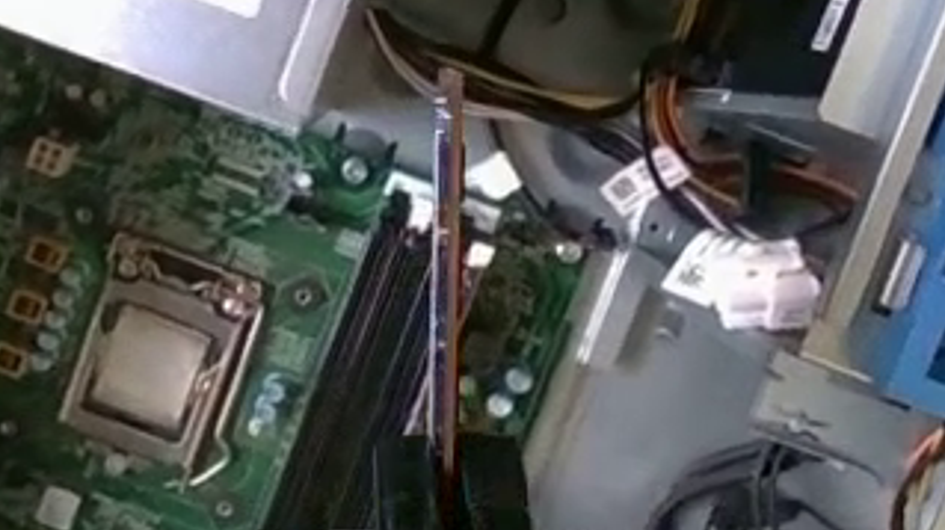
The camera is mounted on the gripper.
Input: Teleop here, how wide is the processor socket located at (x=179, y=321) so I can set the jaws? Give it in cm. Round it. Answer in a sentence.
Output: The width of the processor socket located at (x=179, y=321) is 5 cm.
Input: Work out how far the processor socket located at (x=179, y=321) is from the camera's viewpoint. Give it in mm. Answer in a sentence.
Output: The processor socket located at (x=179, y=321) sits 372 mm from the camera.
